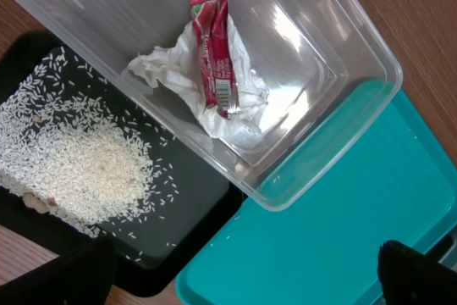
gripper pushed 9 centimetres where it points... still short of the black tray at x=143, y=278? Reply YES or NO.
YES

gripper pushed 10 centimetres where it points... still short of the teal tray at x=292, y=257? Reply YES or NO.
YES

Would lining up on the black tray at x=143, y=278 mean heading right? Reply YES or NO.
NO

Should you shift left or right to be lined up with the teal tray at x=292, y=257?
right

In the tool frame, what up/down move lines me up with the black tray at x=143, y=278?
down 23.2 centimetres

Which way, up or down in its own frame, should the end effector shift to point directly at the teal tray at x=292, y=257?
down

